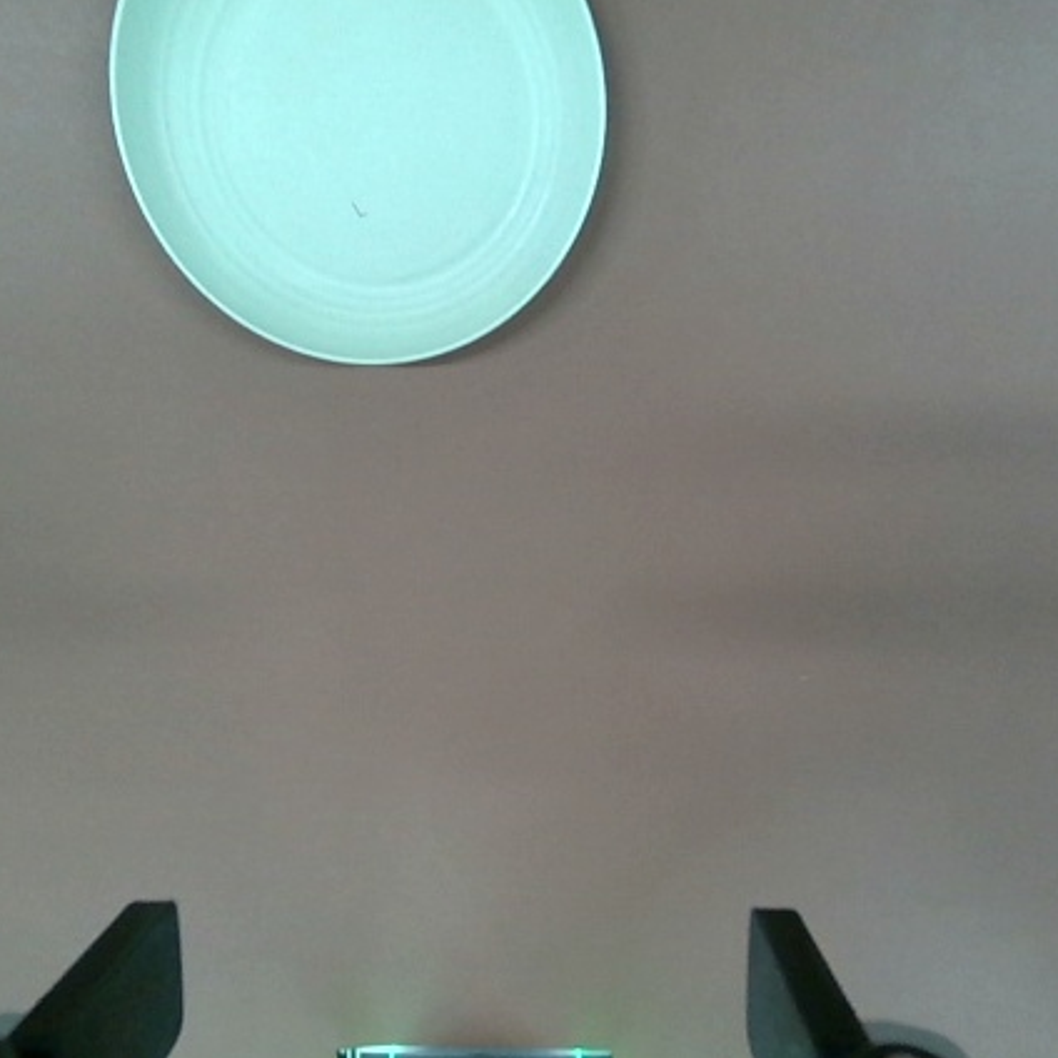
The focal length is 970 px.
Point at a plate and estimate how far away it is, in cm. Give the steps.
Pixel: (363, 155)
Opposite edges: (128, 169), (597, 169)
Size in the image = 597 - 128 = 469 px
True size ≈ 22.1 cm
Distance from the camera = focal length * true size / size in the image = 970 * 22.1 / 469 = 45.7 cm
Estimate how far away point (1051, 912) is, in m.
0.647
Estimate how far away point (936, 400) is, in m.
0.516
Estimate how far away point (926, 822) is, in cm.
61.8
